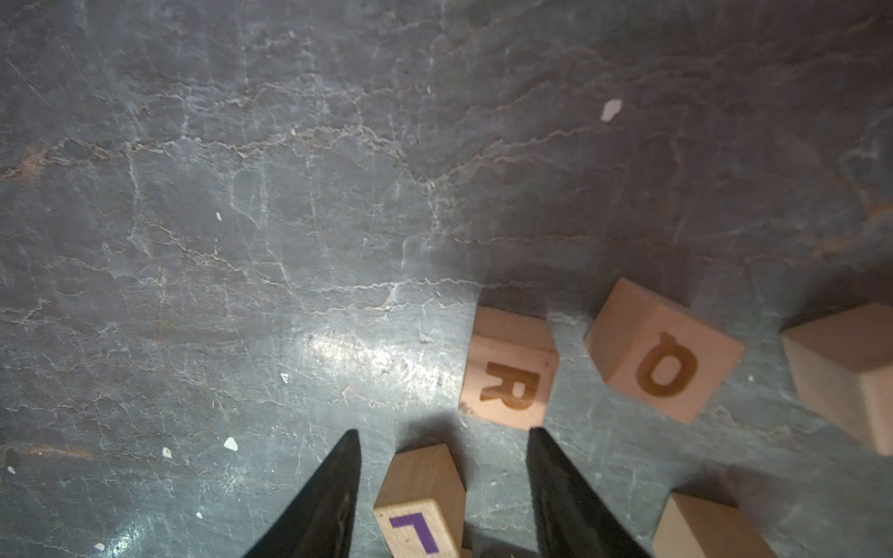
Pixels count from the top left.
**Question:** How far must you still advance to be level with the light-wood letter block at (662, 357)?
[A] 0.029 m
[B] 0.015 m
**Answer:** B

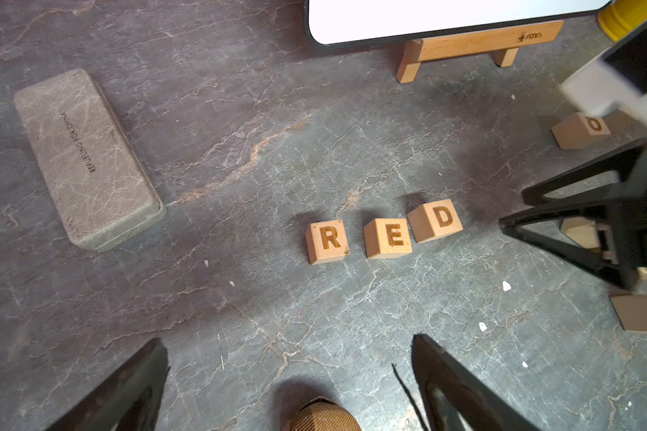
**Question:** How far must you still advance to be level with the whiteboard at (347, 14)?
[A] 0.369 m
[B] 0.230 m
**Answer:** B

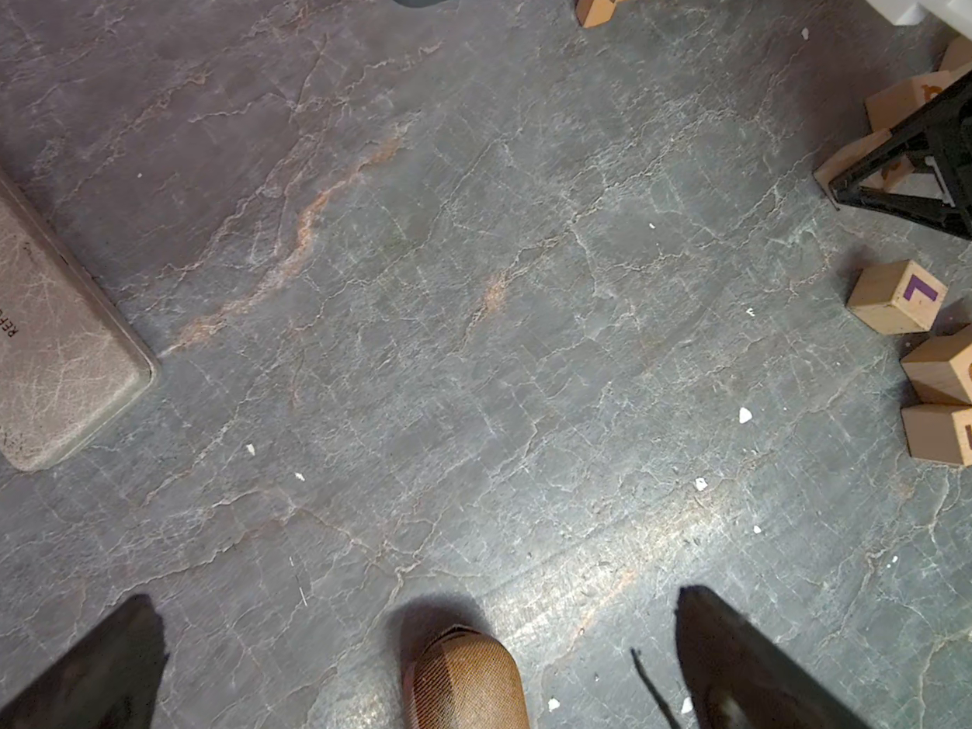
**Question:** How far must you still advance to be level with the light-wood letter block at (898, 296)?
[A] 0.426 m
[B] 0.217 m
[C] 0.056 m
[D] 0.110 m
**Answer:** B

